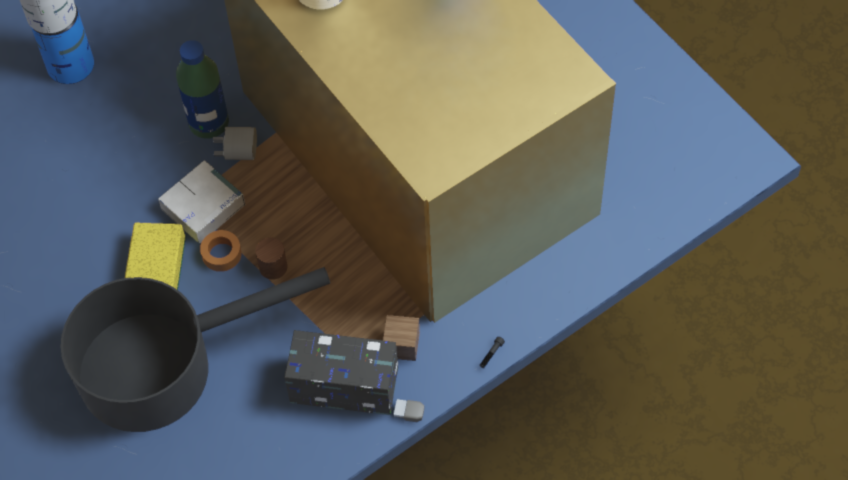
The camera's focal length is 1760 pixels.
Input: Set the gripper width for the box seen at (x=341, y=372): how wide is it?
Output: 13 cm.
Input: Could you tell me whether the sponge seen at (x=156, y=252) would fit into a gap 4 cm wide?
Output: No.
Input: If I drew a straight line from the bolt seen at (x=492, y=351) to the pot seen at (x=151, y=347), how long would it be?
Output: 43 cm.
